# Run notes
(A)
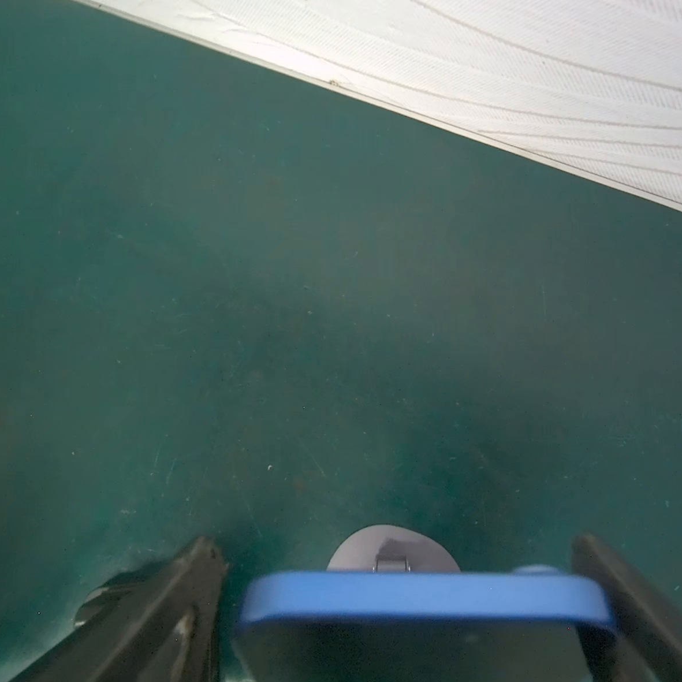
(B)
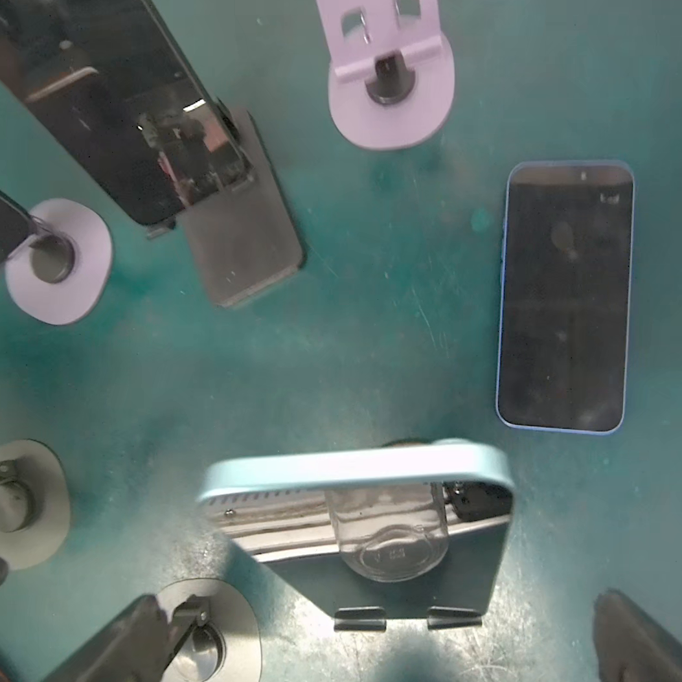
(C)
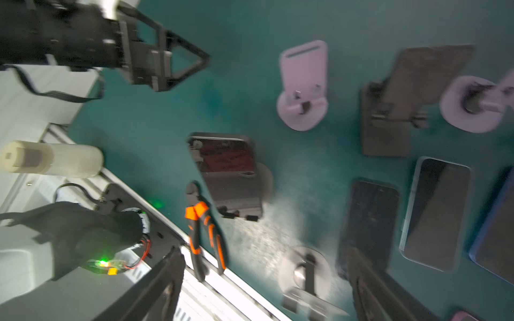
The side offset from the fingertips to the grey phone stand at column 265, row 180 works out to 0.7 cm right.
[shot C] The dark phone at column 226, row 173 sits 12.6 cm from the gripper's fingertips.
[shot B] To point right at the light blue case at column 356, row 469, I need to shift 0.3 cm left and 3.2 cm up.
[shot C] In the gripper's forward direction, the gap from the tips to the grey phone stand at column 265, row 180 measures 20.8 cm.
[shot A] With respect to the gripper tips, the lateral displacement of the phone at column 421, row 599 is 0.6 cm right.
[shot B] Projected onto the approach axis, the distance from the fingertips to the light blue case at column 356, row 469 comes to 0.8 cm.
